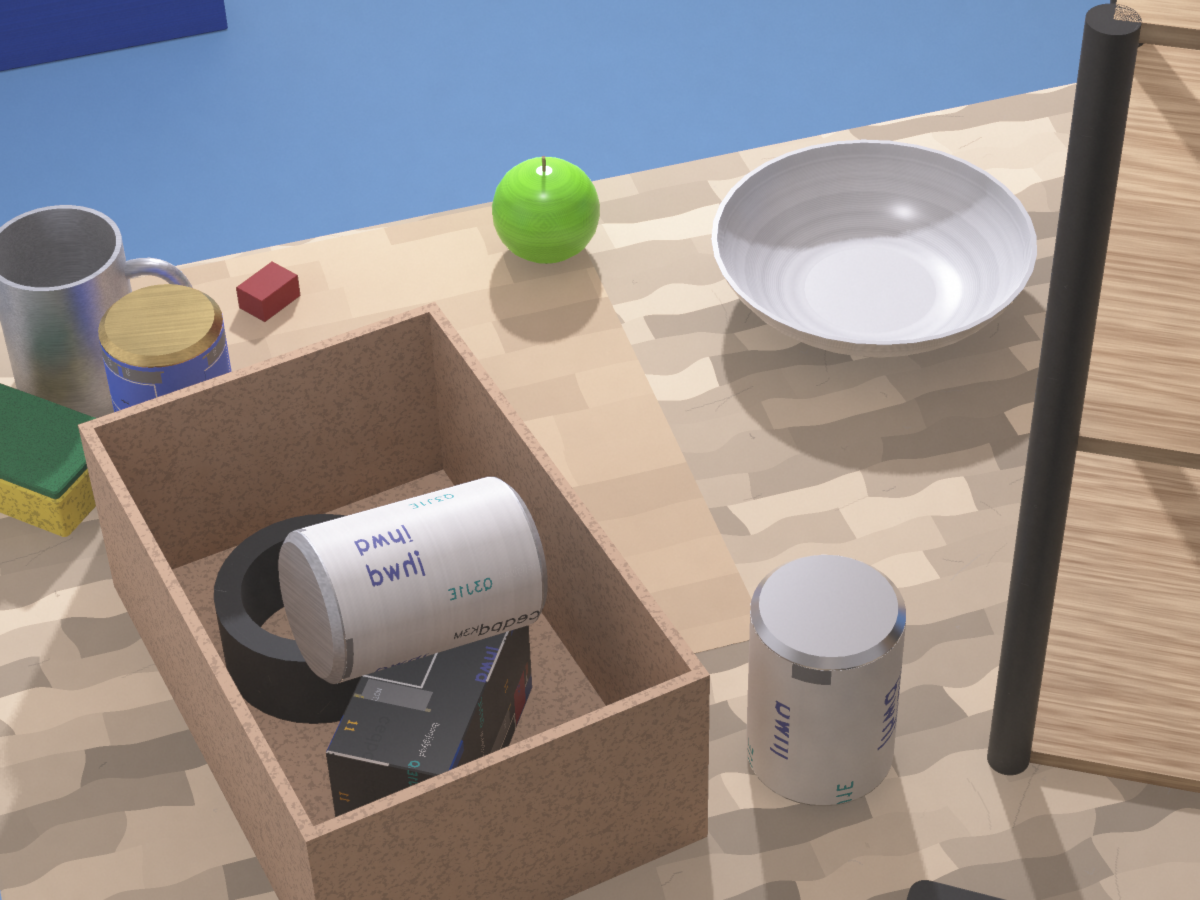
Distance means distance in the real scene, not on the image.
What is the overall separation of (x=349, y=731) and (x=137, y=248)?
65.42 inches

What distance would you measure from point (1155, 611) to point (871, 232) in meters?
0.347

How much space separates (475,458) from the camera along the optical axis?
1.363 m

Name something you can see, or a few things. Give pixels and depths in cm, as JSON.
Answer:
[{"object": "block", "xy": [268, 291], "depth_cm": 152.3}, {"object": "can", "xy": [412, 578], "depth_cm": 116.6}]

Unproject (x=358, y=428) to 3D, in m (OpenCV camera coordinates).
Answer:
(-0.131, -0.012, 1.378)

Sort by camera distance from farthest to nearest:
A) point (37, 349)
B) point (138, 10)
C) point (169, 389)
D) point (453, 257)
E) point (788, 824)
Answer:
point (138, 10), point (453, 257), point (37, 349), point (169, 389), point (788, 824)

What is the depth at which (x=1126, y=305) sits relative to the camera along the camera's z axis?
3.868 feet

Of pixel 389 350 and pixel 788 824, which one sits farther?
pixel 389 350

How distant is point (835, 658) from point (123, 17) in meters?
2.046

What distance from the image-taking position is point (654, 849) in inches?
48.35

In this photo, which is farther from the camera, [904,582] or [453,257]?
[453,257]

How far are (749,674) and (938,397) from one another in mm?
301

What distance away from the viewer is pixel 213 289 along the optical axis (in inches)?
61.11

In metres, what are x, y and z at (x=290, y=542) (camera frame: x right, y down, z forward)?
(-0.144, 0.043, 1.178)

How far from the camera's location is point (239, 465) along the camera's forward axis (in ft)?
4.438

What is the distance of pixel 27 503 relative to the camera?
139.4cm

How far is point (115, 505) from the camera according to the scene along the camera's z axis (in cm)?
126.7

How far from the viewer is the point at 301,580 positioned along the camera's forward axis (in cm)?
117.7
